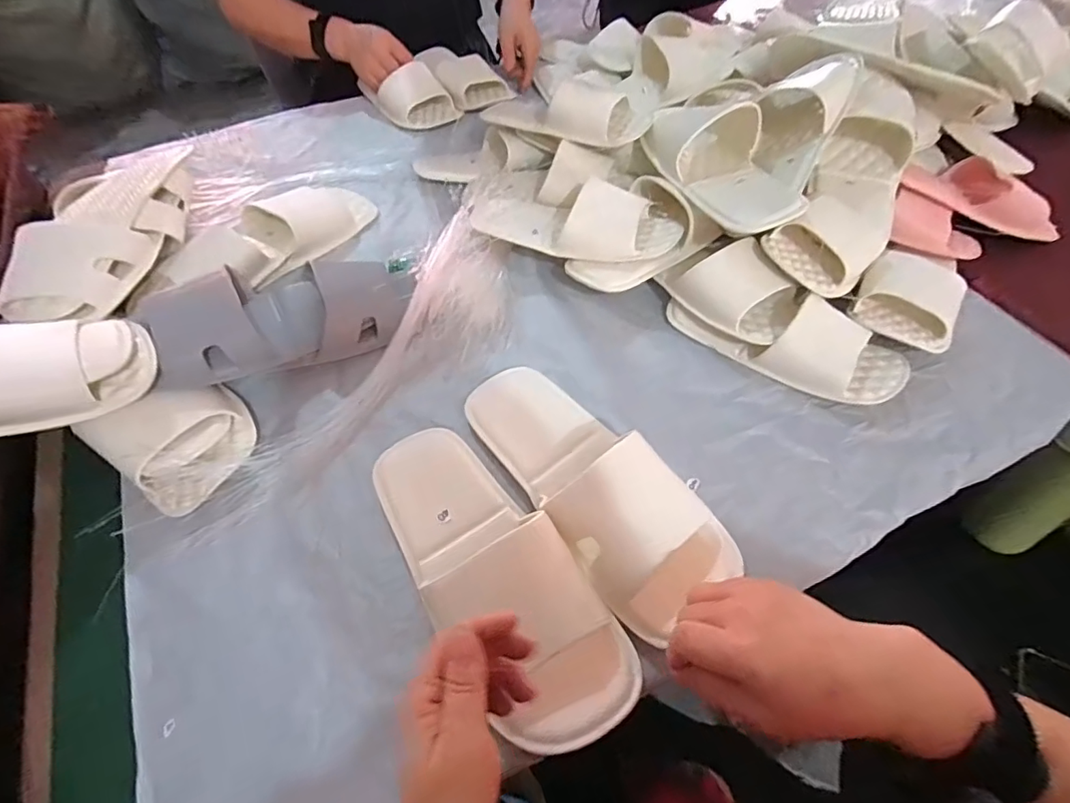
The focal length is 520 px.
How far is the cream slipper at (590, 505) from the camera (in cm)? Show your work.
Edges: (478, 386), (674, 626)
Actual span across the view ≈ 26.0 cm
Span in pixels = sqrt((674 - 478)^2 + (626 - 386)^2) = 310 px
Distance from the camera = focal length * actual span / span in pixels = 520 * 26.0 / 310 = 43.6 cm
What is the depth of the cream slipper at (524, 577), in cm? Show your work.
Edges: (415, 432), (594, 739)
Actual span across the view ≈ 27.0 cm
Span in pixels = sqrt((594 - 415)^2 + (739 - 432)^2) = 355 px
Distance from the camera = focal length * actual span / span in pixels = 520 * 27.0 / 355 = 39.5 cm
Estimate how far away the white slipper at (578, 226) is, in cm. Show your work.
Edges: (468, 205), (685, 229)
Actual span across the view ≈ 24.8 cm
Span in pixels = sqrt((685 - 468)^2 + (229 - 205)^2) = 218 px
Distance from the camera = focal length * actual span / span in pixels = 520 * 24.8 / 218 = 59.2 cm
